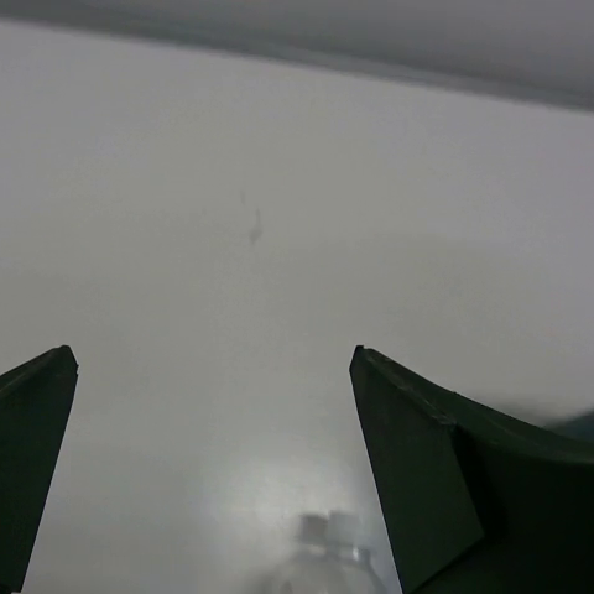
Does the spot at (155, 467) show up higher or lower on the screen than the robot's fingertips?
Lower.
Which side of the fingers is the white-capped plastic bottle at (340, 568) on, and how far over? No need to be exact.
Right by 3 inches.
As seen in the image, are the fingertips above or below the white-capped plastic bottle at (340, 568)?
Above.
